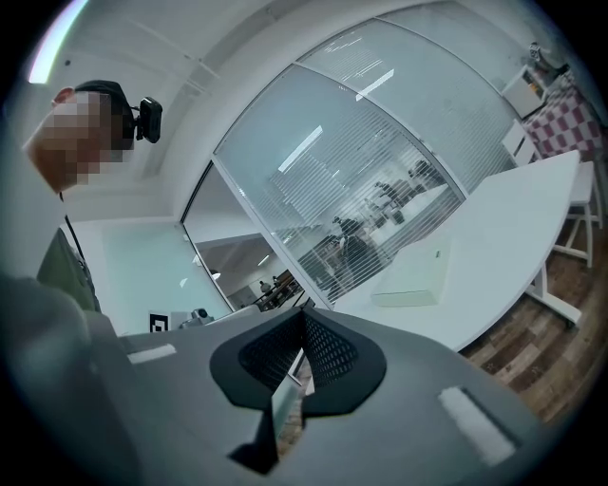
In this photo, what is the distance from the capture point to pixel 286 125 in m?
0.825

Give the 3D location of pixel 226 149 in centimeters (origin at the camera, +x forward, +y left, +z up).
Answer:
(101.1, 65.8, 74.6)

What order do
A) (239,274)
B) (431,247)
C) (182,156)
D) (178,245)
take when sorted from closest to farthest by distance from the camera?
1. (431,247)
2. (182,156)
3. (178,245)
4. (239,274)

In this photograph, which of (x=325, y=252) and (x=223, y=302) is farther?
(x=223, y=302)

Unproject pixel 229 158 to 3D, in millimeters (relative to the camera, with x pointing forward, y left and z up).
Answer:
(1010, 616, 655)

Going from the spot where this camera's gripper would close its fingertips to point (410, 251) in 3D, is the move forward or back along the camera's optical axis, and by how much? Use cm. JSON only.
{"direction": "forward", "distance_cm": 42.7}

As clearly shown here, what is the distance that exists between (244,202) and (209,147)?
700mm

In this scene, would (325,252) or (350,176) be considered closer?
(350,176)

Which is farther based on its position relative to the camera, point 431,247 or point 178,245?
point 178,245

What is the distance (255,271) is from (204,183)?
214.1 centimetres

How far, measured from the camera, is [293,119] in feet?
2.637

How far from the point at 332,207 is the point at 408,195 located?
431 mm

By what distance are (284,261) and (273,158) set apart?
0.704 metres

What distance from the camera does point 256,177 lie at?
3.098ft

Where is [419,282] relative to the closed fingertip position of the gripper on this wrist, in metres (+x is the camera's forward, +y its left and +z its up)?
(0.225, -0.332, -0.074)

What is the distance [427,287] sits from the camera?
29.1cm

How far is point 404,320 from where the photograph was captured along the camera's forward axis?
0.322 m

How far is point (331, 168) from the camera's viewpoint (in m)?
0.782

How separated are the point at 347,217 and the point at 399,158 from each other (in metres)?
0.448

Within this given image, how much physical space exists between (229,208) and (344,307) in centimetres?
170.4

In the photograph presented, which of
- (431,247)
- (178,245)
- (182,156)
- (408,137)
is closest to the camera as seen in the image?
(431,247)

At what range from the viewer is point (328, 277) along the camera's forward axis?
870 mm

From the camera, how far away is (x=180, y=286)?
3.422ft

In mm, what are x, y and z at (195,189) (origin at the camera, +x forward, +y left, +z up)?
(1215, 1115, 494)

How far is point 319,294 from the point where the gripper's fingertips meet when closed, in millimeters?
865

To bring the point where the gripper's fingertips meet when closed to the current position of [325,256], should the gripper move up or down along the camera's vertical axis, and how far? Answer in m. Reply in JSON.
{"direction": "down", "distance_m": 0.064}

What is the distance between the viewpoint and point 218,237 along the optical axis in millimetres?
1735
